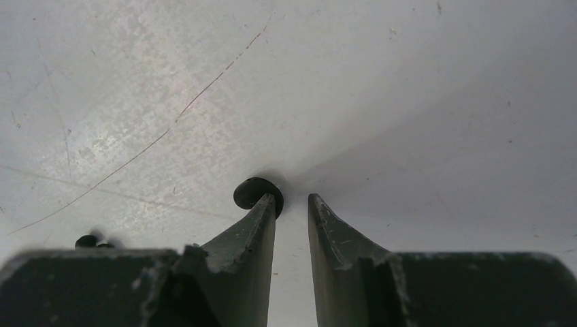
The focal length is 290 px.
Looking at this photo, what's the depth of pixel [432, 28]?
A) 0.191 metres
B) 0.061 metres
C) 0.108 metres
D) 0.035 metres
C
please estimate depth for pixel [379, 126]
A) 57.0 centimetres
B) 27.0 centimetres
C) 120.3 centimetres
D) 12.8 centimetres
D
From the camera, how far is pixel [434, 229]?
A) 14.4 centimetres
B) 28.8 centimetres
A
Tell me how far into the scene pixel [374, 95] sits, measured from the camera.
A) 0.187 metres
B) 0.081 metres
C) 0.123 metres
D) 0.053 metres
C
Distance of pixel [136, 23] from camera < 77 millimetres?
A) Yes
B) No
B
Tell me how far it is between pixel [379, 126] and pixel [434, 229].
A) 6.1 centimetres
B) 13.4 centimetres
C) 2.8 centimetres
A
